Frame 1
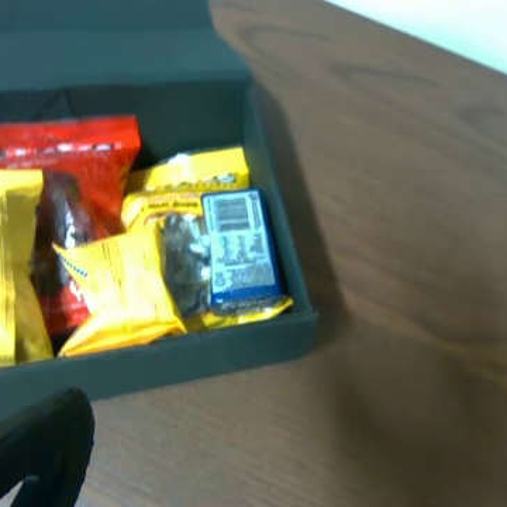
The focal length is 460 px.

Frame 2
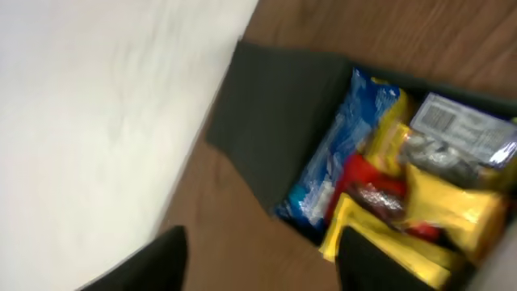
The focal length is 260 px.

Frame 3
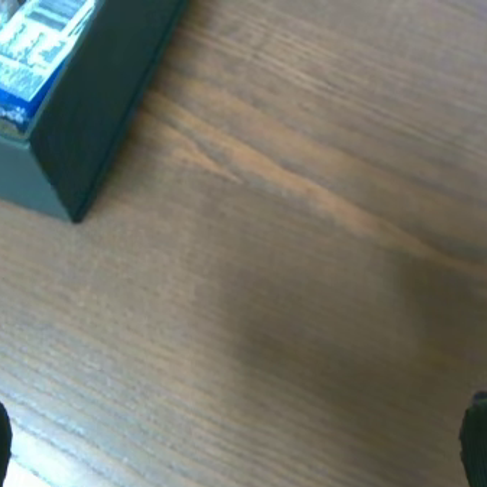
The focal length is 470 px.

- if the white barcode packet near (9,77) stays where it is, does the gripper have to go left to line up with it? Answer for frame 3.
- Yes.
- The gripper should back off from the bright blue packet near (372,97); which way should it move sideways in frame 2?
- Left.
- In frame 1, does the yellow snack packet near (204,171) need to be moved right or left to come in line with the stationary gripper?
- Right.
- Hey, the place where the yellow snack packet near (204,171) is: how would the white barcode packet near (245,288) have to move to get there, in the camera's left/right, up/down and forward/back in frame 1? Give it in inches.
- Left by 1.7 inches, up by 3.2 inches and forward by 3.7 inches.
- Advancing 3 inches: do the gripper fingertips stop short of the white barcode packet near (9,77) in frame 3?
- Yes.
